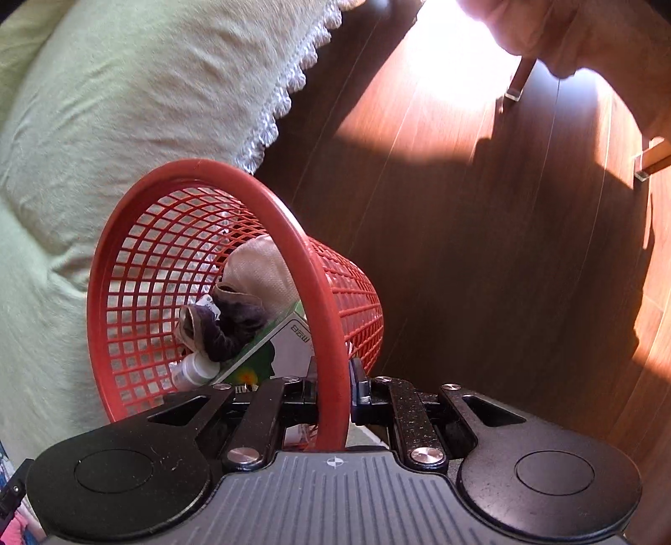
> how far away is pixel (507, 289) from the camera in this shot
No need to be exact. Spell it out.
Fifty-one centimetres.
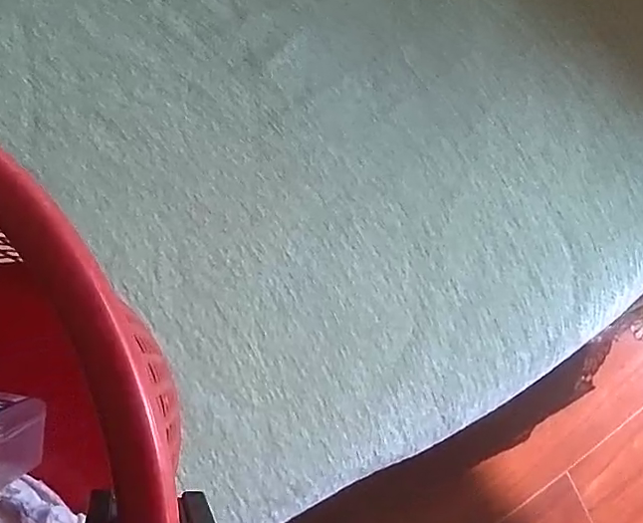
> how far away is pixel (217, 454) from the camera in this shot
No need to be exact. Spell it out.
Thirty-three centimetres.
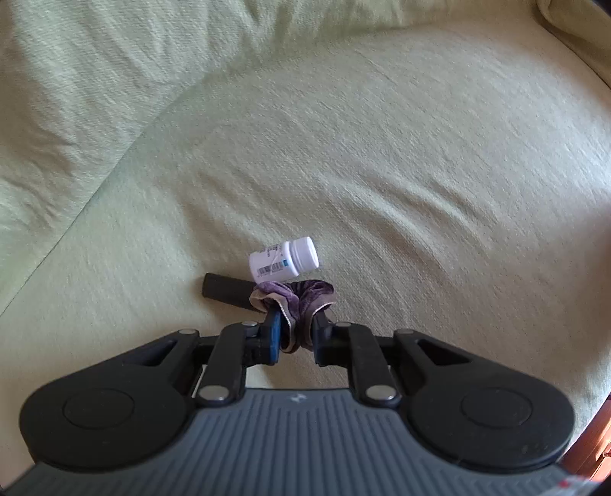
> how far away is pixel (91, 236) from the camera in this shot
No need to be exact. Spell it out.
Twenty-six centimetres.
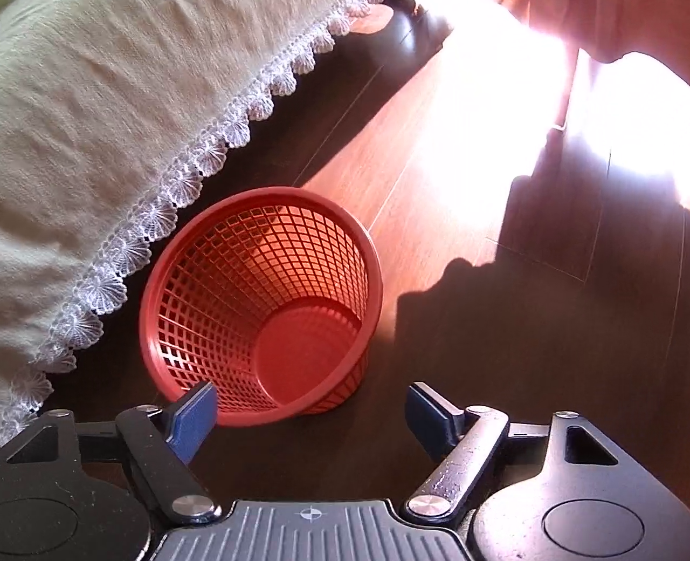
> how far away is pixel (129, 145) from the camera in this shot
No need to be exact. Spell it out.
Thirty-six centimetres.
